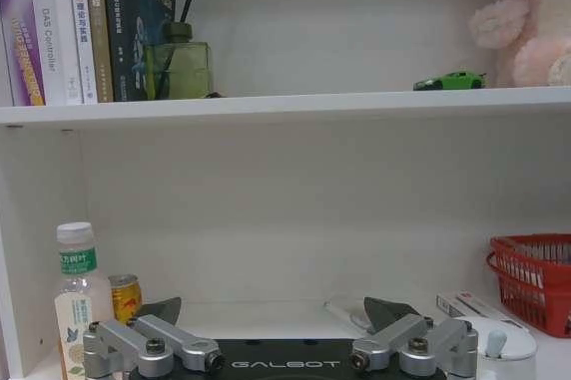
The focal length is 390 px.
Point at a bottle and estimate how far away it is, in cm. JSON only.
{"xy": [84, 299], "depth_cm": 46.4}
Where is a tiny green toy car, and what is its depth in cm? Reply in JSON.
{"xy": [461, 80], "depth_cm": 45.6}
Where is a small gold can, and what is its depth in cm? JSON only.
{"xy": [126, 289], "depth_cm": 59.4}
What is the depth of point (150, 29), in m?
0.556
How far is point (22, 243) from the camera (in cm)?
51.9
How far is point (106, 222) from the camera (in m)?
0.717
